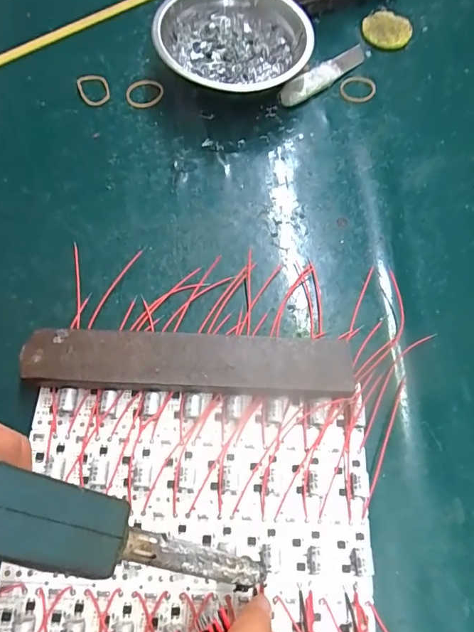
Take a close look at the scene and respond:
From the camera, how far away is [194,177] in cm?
34.2

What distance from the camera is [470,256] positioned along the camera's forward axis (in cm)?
32.4

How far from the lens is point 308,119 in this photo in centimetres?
36.6

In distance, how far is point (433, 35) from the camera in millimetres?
408

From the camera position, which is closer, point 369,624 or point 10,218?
point 369,624

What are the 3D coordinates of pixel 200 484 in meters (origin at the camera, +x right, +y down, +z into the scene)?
(-0.022, 0.099, 0.259)

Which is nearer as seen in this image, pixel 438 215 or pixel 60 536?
pixel 60 536

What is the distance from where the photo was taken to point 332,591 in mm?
244

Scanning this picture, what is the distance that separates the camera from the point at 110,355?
27.1 cm

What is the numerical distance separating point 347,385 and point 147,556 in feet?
0.480

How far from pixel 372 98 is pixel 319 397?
0.882 feet

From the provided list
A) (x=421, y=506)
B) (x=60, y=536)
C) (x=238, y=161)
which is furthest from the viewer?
(x=238, y=161)

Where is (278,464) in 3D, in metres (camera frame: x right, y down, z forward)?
(0.025, 0.089, 0.264)

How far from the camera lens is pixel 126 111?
0.366 meters

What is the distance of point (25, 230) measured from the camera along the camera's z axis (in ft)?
1.081

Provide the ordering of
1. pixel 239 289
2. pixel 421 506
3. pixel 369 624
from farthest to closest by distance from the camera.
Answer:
pixel 239 289, pixel 421 506, pixel 369 624

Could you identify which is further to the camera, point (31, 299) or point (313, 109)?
point (313, 109)

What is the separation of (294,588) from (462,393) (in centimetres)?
15.8

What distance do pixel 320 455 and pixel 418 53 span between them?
1.218 ft

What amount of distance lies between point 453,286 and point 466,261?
0.026m

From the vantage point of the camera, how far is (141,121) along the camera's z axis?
0.362 meters

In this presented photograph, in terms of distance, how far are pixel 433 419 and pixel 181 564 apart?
179 millimetres

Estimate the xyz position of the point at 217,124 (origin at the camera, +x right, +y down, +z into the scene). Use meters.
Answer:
(-0.016, -0.157, 0.360)
